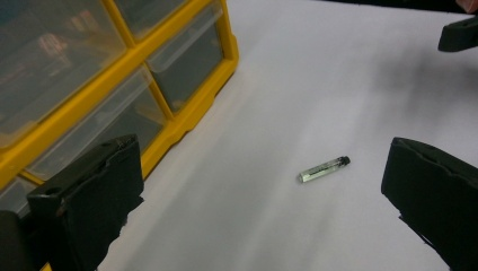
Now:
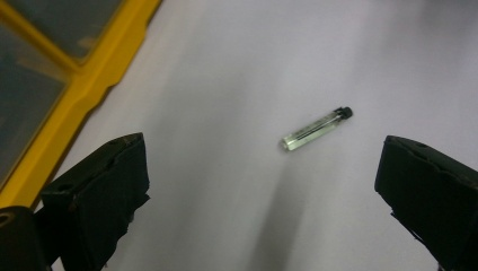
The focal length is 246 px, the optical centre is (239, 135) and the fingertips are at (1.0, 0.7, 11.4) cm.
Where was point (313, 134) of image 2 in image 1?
[321, 172]
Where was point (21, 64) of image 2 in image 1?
[139, 112]
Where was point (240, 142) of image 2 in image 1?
[269, 174]
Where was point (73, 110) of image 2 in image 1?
[165, 142]
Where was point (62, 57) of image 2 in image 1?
[167, 109]
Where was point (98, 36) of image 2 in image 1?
[186, 100]
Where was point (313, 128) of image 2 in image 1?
[321, 167]
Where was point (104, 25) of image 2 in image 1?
[191, 94]
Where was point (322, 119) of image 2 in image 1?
[328, 162]
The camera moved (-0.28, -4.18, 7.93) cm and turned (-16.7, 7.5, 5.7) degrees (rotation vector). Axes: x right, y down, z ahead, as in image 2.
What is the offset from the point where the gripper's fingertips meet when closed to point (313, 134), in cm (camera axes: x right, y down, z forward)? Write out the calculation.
Match in image 1: (321, 172)
Lens distortion: small
Corrected for the turn = (321, 172) rotated by (16.7, -7.5, -5.7) degrees = (286, 93)
Shift in y = 93 - 134 = -41 px
Pixels from centre = 93 - 135 = -42 px
Depth = (focal length * move down - pixels from centre * move ahead) / shift = (246 * (-4.18) - (-42) * 7.93) / (-41) = (-1028.28 - (-333.06)) / (-41) = -695.22 / (-41) = 17.0 cm
Right of the camera = (x - centre x) * depth / focal length = (313 - 239) * 17.0 / 246 = 5.1 cm
Down from the camera = (y - centre y) * depth / focal length = (134 - 135) * 17.0 / 246 = -0.1 cm
From the fingertips = (right, down, depth) - fingertips = (5.1, -0.1, 17.0) - (1.0, 0.7, 11.4) = (4.1, -0.8, 5.6) cm
Between the fingers? no
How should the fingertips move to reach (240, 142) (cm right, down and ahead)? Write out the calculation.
Match in image 1: (269, 174)
Lens distortion: small
Corrected for the turn = (269, 174) rotated by (16.7, -7.5, -5.7) degrees = (237, 100)
Shift in y = 100 - 142 = -42 px
Pixels from centre = 100 - 135 = -35 px
Depth = (focal length * move down - pixels from centre * move ahead) / shift = (246 * (-4.18) - (-35) * 7.93) / (-42) = (-1028.28 - (-277.55)) / (-42) = -750.73 / (-42) = 17.9 cm
Right of the camera = (x - centre x) * depth / focal length = (240 - 239) * 17.9 / 246 = 0.1 cm
Down from the camera = (y - centre y) * depth / focal length = (142 - 135) * 17.9 / 246 = 0.5 cm
From the fingertips = (right, down, depth) - fingertips = (0.1, 0.5, 17.9) - (1.0, 0.7, 11.4) = (-0.9, -0.2, 6.5) cm
Between the fingers? no
